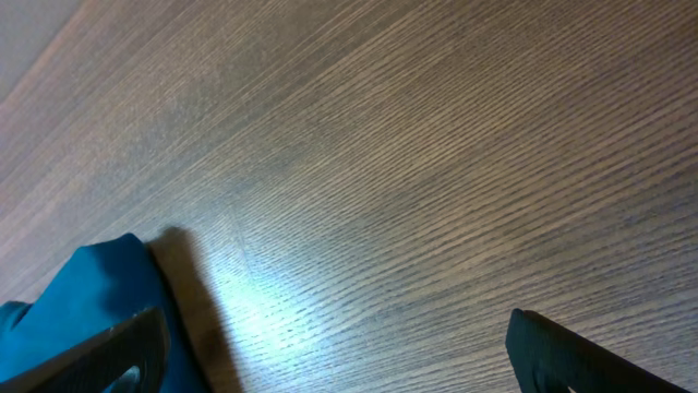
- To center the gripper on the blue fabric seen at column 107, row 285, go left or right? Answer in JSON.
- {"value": "left"}
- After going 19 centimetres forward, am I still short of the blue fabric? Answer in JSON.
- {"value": false}
